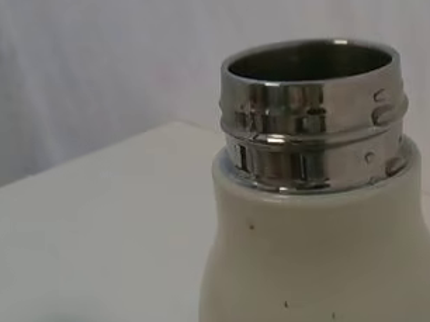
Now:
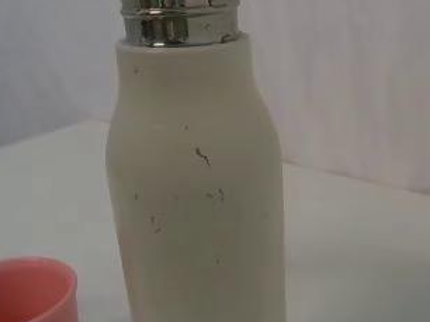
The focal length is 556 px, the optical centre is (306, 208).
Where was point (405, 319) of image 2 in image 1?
out of view
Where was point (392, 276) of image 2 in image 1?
out of view
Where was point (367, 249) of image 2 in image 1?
out of view
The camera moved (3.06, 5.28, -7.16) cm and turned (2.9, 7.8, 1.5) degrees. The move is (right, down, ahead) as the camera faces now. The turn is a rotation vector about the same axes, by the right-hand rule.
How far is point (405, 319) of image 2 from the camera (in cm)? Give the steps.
Same point in image 1: out of view, so can't triangulate
Depth: about 37.5 cm
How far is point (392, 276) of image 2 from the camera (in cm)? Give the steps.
Same point in image 1: out of view, so can't triangulate
Depth: about 42.3 cm
